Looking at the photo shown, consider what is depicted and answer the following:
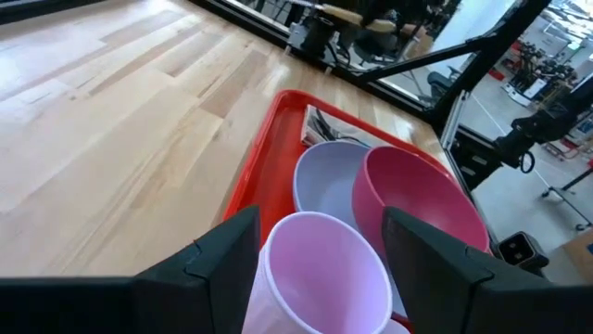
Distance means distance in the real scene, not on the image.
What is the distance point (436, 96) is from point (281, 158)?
56.2 cm

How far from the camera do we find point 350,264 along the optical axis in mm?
220

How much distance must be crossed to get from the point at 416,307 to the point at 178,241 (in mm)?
223

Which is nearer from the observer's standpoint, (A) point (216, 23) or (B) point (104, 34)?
(B) point (104, 34)

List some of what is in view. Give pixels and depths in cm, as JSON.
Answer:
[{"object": "cup", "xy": [323, 269], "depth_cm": 23.3}]

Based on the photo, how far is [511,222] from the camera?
2560 millimetres

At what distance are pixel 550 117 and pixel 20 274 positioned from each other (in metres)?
0.99

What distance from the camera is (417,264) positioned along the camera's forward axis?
8.1cm

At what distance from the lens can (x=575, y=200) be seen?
3327mm

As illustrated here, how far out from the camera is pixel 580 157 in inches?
156.22

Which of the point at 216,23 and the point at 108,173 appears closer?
the point at 108,173

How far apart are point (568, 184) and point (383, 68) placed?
4091 mm

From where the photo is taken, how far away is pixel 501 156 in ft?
2.68

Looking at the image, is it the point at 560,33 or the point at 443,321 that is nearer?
the point at 443,321

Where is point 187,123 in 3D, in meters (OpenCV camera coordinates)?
(-0.138, -0.057, 0.373)

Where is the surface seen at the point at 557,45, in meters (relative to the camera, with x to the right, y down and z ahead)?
(3.293, -1.570, 3.777)

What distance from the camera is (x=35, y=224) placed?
0.718 ft

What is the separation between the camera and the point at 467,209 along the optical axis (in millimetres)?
344
